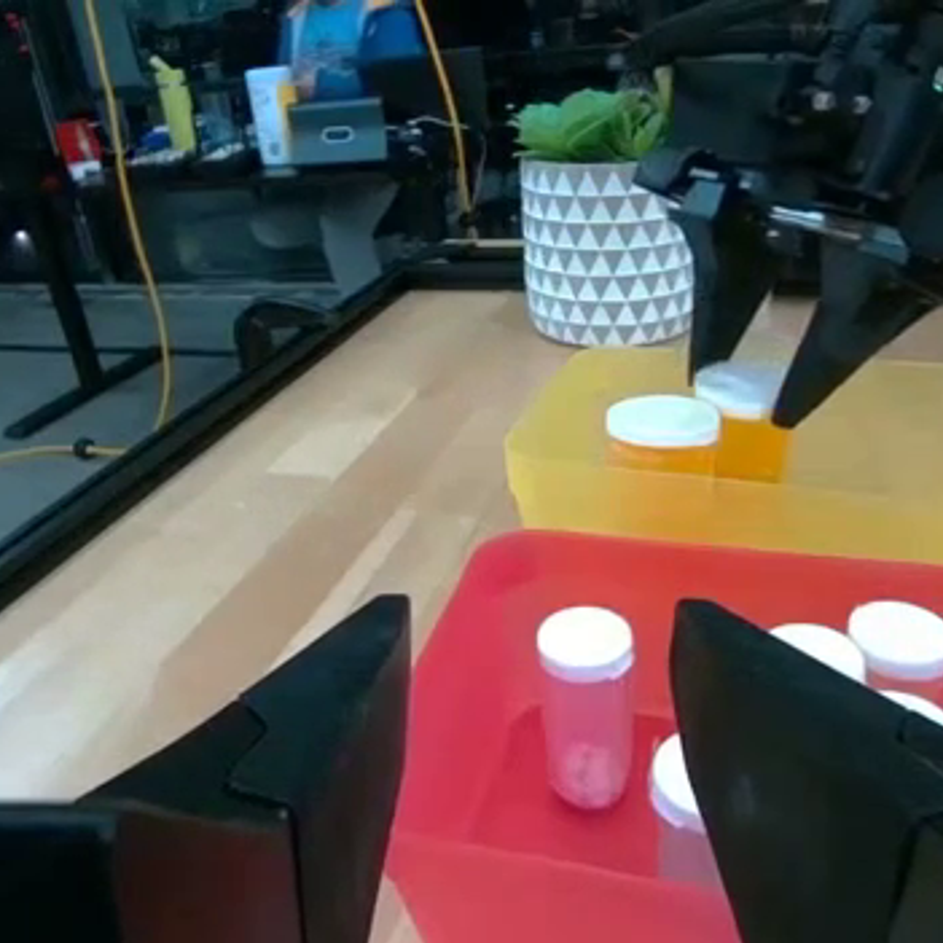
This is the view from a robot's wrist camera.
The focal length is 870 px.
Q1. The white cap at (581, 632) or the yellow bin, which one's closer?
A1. The white cap

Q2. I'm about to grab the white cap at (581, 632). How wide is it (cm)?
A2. 2.6 centimeters

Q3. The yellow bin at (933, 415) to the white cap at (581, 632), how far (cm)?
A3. 23.2 centimeters

